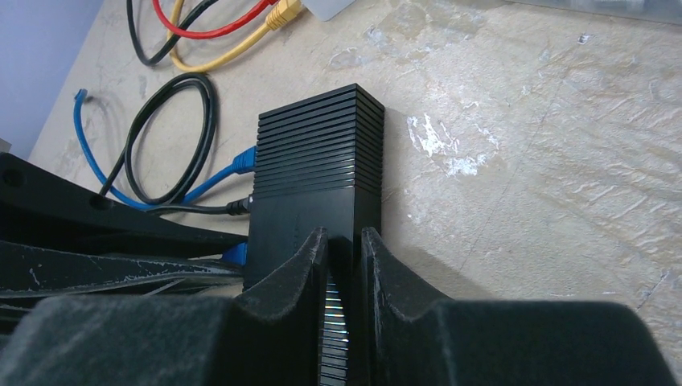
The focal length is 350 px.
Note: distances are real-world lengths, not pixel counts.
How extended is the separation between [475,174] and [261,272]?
0.111m

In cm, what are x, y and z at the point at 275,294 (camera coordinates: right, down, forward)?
(-1.8, 2.4, 8.7)

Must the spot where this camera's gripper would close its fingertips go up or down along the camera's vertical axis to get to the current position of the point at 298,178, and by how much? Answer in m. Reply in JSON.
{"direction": "up", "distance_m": 0.035}

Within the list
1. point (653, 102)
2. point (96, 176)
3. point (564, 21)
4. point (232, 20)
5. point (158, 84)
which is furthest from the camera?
point (96, 176)

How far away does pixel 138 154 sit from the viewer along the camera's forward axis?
1.114 feet

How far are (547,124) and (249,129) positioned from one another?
7.30 inches

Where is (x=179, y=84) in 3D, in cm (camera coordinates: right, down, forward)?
(-15.3, -10.4, 31.6)

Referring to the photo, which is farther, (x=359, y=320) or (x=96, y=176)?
(x=96, y=176)

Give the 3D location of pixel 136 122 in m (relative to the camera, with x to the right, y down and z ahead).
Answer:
(-0.208, -0.074, 0.341)

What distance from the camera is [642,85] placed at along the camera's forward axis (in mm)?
122

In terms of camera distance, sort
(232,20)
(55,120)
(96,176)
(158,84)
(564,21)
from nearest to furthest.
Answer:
(564,21) → (232,20) → (158,84) → (96,176) → (55,120)

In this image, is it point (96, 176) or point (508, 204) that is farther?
point (96, 176)

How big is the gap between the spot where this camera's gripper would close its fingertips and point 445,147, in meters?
0.069

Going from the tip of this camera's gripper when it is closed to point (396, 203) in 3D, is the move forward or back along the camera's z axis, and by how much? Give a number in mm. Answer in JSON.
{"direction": "forward", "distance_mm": 20}

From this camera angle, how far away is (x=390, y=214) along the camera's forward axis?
0.551 feet

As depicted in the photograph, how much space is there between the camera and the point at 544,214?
0.430 ft

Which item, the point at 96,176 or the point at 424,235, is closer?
the point at 424,235

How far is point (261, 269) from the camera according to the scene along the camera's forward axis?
17.3 centimetres

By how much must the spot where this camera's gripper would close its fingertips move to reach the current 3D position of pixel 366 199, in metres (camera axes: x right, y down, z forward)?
(0.010, -0.026, 0.010)

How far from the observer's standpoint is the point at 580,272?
0.396 ft

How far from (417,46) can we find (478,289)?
0.124m

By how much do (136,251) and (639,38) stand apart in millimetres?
238

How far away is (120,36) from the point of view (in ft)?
1.481

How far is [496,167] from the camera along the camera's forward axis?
0.145 m

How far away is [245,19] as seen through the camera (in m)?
0.263

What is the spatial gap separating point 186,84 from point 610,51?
30.7cm

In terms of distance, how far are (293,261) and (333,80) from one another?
0.432ft
